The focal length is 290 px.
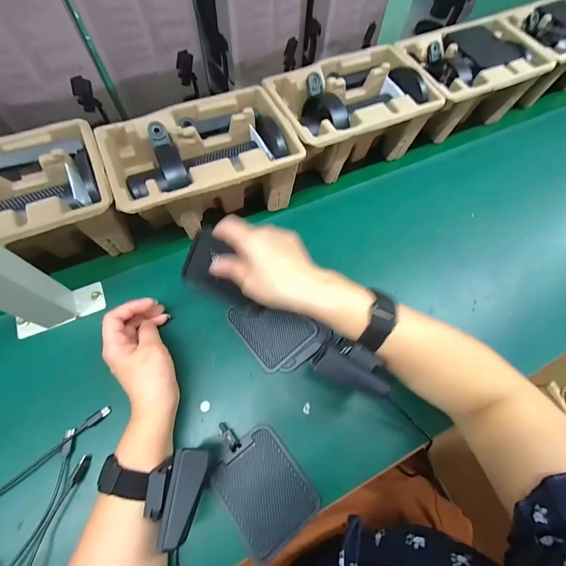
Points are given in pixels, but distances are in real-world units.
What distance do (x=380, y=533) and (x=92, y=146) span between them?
1.591 feet

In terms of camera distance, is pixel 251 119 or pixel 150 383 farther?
pixel 251 119

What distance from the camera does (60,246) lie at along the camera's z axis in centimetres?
37.3

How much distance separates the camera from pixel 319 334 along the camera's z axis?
34.9 centimetres

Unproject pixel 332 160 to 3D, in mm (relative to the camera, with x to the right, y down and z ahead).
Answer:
(72, -178, 427)

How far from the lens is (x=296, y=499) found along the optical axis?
29.7cm

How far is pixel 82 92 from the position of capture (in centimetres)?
43.1

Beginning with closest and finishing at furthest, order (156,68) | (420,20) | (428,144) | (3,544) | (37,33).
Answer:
(3,544)
(37,33)
(156,68)
(428,144)
(420,20)

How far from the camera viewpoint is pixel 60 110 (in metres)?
0.430

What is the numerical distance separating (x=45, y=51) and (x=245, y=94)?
26.2cm

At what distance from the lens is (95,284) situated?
37.7 cm

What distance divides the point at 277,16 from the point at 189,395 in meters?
0.551

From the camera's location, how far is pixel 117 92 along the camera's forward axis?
0.452m

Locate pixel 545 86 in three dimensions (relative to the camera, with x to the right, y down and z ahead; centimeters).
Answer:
(48.4, -36.3, 54.0)

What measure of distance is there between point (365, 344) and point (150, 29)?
51.5cm

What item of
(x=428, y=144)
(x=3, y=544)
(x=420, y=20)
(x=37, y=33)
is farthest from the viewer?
(x=420, y=20)

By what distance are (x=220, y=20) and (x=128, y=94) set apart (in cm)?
17.9

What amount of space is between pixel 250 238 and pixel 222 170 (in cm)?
11.4

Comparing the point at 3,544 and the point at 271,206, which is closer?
the point at 3,544

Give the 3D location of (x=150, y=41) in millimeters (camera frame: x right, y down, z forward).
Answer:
(-193, -351, 426)

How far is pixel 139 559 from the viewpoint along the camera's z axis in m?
0.233

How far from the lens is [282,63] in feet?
1.663
